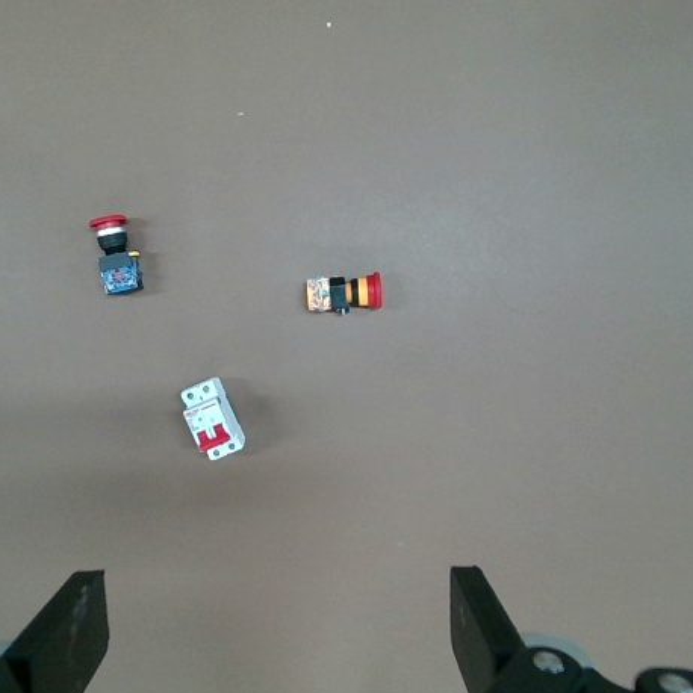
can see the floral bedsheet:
No
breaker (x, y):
(214,421)
